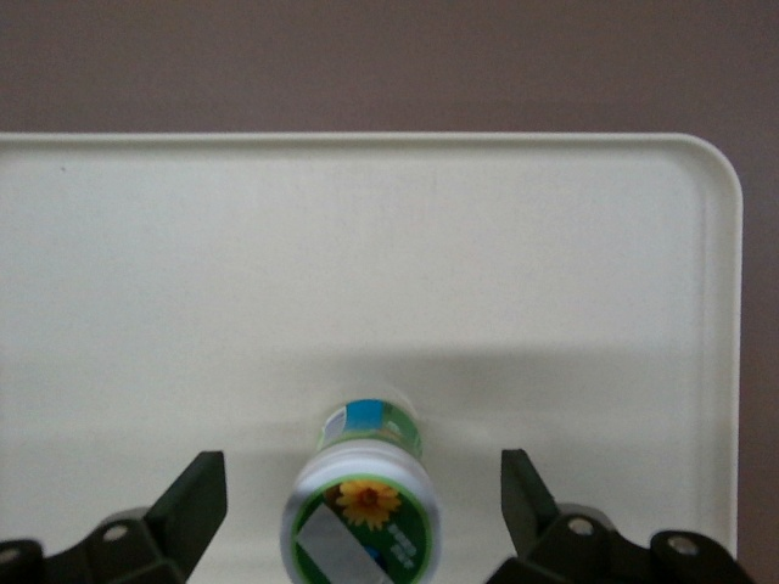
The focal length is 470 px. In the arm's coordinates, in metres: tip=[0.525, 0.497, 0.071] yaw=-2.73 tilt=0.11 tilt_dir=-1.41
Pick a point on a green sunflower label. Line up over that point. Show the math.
Green sunflower label: pixel (360, 529)
Spot straight below the gripper: (366, 449)
Error right in the image ≈ -0.002 m
Error up in the image ≈ -0.024 m
Image right, in the arm's axes = (cos(yaw), sin(yaw)) = (cos(-2.73), sin(-2.73)) = (-0.916, -0.400)
Image up, in the arm's axes = (-sin(yaw), cos(yaw)) = (0.400, -0.916)
Move = error right × image right + error up × image up = -0.002 × (-0.916, -0.400) + (-0.024) × (0.400, -0.916) = (-0.008, 0.023) m
Target = tip + move = (0.525, 0.497) + (-0.008, 0.023) = (0.517, 0.520) m
Distance to move = √((-0.008)² + 0.023²) = 0.024 m
Already lined up (within 0.02 m)? 0.024 ≥ 0.02, so no
